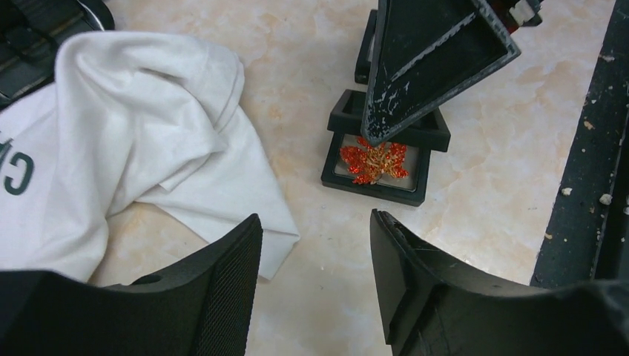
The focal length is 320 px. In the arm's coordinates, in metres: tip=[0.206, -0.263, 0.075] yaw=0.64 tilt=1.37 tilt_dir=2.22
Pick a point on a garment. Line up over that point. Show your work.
Garment: at (134, 133)
Spot straight below the gripper: (325, 255)
Offset right in the picture: about -0.127 m
Offset up in the picture: about 0.076 m
Picture right, in the arm's axes = (cos(yaw), sin(yaw)) = (cos(0.64), sin(0.64)) = (0.802, 0.597)
Picture up, in the arm's axes = (-sin(yaw), cos(yaw)) = (-0.597, 0.802)
Move = offset right * picture right + offset up * picture up = -0.127 * (0.802, 0.597) + 0.076 * (-0.597, 0.802) = (-0.147, -0.015) m
Goal = tip + move = (0.206, -0.263) + (-0.147, -0.015) = (0.059, -0.278) m
Distance to move = sqrt((-0.147)^2 + (-0.015)^2) = 0.148 m
Lined up to begin with (within 0.02 m)? 0.148 >= 0.02, so no
